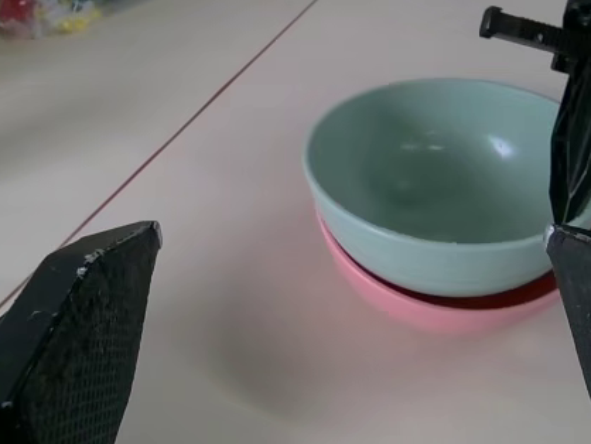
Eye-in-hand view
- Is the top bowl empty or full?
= The top bowl is empty.
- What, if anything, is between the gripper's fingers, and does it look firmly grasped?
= Stacked bowls are partly between the fingers, but they don't look firmly grasped.
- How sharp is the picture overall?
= Somewhat soft and slightly blurry
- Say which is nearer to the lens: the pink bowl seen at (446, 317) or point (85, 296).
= point (85, 296)
